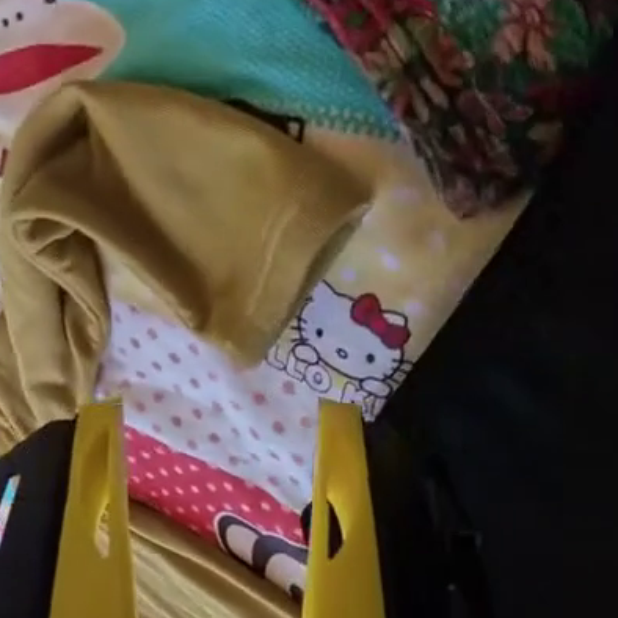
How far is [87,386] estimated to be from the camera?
348mm

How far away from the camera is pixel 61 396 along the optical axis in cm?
35.5

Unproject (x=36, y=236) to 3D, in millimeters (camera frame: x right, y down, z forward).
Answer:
(-193, -63, 280)

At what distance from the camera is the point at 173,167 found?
0.251 metres

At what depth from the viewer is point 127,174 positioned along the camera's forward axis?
26.6 cm

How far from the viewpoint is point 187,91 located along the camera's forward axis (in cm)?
23.0

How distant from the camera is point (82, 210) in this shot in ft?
0.870

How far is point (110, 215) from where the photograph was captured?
270mm

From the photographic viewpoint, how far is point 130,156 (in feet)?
0.846

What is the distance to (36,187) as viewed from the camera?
0.261 m
